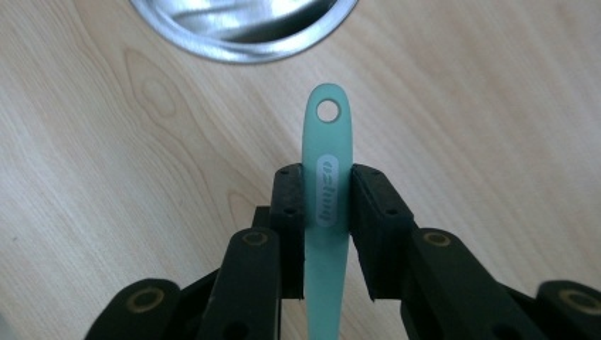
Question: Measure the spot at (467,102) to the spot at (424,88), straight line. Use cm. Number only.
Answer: 2.7

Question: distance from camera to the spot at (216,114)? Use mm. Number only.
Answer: 172

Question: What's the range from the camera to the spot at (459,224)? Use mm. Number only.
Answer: 177

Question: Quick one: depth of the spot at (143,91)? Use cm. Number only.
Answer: 17.0

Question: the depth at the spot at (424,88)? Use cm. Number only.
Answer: 17.8

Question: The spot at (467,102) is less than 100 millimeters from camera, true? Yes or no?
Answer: no

